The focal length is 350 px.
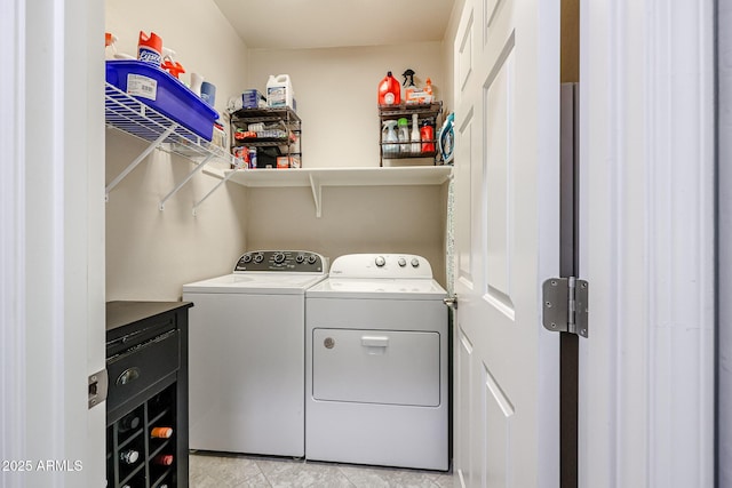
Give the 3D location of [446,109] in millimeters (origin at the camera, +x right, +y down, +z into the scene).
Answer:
(576, -964, 2484)

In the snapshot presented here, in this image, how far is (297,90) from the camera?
2.70 m

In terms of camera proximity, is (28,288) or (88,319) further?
(88,319)

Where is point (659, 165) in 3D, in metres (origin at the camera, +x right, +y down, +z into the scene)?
(0.36, -0.10, 0.42)

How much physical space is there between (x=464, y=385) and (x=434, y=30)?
7.75 feet

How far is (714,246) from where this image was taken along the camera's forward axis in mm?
417

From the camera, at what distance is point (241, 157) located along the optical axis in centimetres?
236

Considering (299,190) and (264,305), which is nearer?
(264,305)

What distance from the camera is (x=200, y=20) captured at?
6.69ft

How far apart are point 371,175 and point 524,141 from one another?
71.0 inches

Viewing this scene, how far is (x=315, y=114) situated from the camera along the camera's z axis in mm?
2695

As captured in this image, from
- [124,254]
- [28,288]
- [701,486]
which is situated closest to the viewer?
[701,486]

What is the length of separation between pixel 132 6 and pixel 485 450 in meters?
2.16

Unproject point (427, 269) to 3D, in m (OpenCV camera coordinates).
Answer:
(0.41, 0.17, 2.31)

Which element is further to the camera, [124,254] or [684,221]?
[124,254]

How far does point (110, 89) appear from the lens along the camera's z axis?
1.04 meters

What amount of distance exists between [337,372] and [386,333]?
12.6 inches

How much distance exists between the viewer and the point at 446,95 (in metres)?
2.44

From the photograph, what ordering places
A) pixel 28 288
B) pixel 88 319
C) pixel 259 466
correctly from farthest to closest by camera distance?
1. pixel 259 466
2. pixel 88 319
3. pixel 28 288

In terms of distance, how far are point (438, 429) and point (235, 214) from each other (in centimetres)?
190

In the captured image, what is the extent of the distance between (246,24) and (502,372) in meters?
2.68

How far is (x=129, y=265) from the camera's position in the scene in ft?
4.91

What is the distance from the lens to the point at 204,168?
2100 millimetres
